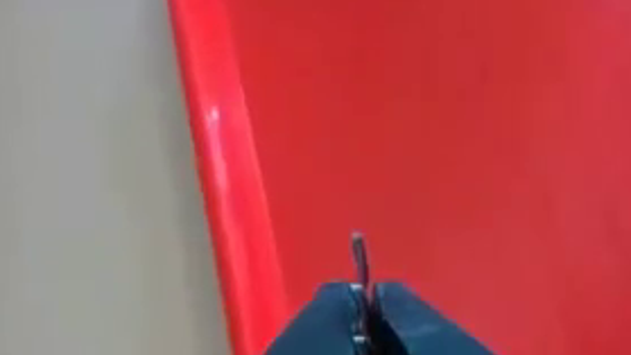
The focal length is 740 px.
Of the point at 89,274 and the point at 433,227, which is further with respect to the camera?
the point at 89,274

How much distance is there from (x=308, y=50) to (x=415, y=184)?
0.093 meters

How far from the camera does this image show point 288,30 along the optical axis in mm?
381

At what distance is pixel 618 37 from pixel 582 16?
1.8cm

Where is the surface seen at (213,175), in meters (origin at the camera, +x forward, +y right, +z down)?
(0.349, -0.048, -0.001)

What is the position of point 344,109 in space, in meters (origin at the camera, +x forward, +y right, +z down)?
(0.352, 0.014, -0.032)

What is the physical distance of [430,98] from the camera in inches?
13.15

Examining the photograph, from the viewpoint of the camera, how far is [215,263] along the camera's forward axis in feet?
1.185

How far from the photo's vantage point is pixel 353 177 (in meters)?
0.340

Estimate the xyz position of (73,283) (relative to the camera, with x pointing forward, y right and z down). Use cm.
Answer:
(39.8, -13.1, 5.8)

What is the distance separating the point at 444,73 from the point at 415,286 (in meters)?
0.096

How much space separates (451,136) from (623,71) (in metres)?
0.074

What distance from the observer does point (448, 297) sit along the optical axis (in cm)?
30.5

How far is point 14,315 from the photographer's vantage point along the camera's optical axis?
410 mm

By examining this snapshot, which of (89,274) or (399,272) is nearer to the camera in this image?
(399,272)

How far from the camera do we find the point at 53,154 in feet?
1.422

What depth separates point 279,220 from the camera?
35.1 cm

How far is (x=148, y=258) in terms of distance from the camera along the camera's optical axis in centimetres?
38.0

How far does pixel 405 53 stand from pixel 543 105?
0.230 ft

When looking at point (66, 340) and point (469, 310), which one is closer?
point (469, 310)

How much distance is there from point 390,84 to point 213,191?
9.6 cm
